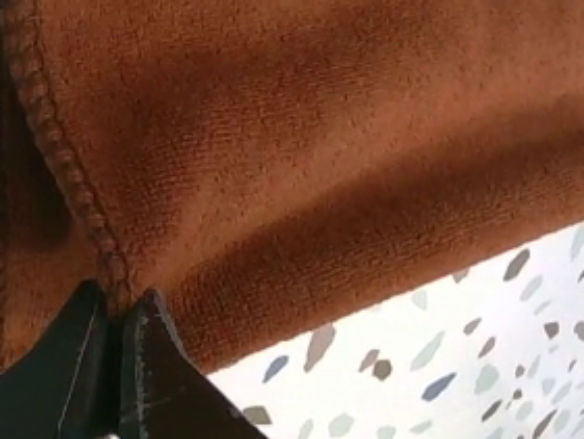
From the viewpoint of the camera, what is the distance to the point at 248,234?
0.193 meters

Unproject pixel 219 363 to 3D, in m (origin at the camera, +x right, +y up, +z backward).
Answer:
(-0.018, -0.034, -0.197)

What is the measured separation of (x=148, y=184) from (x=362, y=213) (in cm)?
7.2

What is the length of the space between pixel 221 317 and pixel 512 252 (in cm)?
18.4

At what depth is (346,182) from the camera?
0.209 meters

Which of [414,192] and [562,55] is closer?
[414,192]

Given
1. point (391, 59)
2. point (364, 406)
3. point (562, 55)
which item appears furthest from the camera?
point (364, 406)

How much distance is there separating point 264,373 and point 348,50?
0.402ft

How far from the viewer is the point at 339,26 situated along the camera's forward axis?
0.192 metres

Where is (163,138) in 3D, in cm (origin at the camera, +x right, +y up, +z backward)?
(-2.6, 1.7, -16.4)

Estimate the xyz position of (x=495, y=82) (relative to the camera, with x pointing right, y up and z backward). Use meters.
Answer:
(0.055, 0.038, -0.232)

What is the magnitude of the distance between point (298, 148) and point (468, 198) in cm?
6.8

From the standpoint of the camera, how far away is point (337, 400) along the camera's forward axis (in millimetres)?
312

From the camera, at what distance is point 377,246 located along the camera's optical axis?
217 millimetres

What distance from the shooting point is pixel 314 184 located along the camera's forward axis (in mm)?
198

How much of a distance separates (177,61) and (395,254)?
3.34 inches

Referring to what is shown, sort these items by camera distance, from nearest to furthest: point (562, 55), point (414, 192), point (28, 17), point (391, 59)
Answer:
point (28, 17) → point (391, 59) → point (414, 192) → point (562, 55)

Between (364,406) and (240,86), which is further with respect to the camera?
(364,406)

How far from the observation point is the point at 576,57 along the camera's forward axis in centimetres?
25.3

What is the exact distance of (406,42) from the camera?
20.4cm

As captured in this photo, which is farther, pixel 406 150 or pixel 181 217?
pixel 406 150

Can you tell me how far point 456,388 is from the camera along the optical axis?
0.372 metres

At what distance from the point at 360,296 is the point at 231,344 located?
0.129ft
